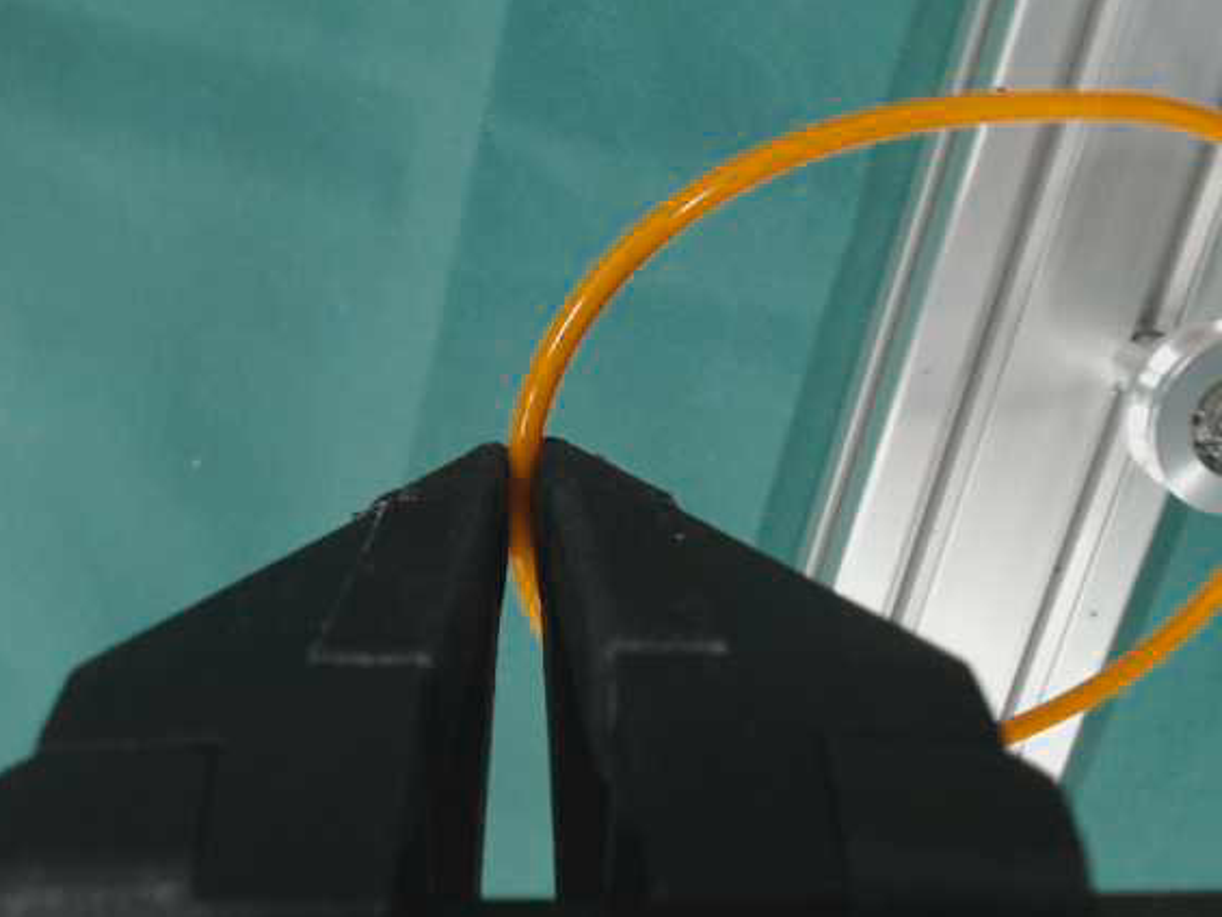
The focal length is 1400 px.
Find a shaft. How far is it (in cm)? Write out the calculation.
Position in the image: (1184, 420)
Edges: (1167, 336), (1167, 492)
Size in the image = 492 - 336 = 156 px
Physical size ≈ 2.7 cm
Distance = focal length · physical size / size in the image = 1400 · 2.7 / 156 = 24.2 cm
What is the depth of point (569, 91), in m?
0.284
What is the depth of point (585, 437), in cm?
30.7
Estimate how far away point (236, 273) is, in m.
0.294
